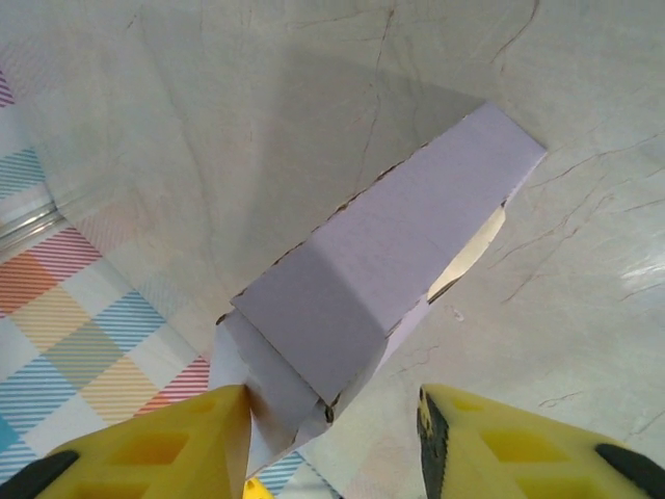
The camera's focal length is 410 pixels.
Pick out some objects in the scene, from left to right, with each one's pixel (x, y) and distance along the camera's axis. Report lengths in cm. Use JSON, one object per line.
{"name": "checkered cloth", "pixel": [82, 352], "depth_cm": 67.5}
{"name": "white cardboard box", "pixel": [308, 334], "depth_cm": 8.7}

